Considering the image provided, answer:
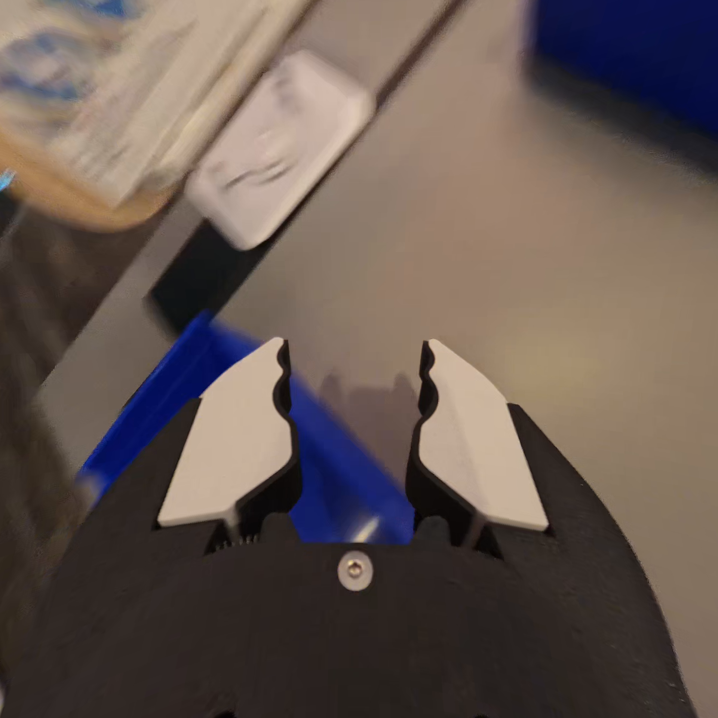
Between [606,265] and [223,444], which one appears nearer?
[223,444]

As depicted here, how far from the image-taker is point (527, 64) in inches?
11.63

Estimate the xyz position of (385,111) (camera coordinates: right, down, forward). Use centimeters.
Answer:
(3.0, -28.0, 34.0)

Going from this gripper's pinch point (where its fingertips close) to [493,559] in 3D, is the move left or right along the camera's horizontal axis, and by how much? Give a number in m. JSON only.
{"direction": "right", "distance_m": 0.024}

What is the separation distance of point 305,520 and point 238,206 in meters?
0.39

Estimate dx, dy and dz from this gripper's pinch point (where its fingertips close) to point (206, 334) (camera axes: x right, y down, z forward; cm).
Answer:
(-14.2, -1.5, 13.6)

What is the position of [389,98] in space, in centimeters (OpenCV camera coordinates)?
(3.4, -29.4, 34.0)

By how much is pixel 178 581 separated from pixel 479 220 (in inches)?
13.21

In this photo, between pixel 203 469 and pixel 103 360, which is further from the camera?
pixel 103 360

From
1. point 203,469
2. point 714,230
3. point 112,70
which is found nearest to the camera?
point 203,469

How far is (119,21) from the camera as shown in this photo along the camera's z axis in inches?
7.63

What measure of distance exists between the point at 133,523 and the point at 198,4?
31.7 cm

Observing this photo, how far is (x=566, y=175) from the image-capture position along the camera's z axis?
275 mm

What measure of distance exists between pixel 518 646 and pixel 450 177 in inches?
14.07

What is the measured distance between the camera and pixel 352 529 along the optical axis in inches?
12.04

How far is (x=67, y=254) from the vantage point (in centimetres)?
173.7

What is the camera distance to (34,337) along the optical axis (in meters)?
1.77

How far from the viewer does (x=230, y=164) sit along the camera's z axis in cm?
39.5

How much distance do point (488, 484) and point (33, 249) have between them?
280.8cm

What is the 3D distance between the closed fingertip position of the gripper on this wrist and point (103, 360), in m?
0.49

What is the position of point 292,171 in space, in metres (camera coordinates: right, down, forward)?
(-0.081, -0.230, 0.368)

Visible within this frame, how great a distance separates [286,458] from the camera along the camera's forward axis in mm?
72

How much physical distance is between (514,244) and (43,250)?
8.606 ft

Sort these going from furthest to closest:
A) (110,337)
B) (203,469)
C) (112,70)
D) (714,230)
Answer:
(110,337) > (714,230) > (112,70) > (203,469)

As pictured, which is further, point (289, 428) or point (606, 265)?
point (606, 265)

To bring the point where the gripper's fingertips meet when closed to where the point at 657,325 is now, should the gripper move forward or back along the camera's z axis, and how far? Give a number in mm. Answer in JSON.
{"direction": "forward", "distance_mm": 98}

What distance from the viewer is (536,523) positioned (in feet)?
0.20
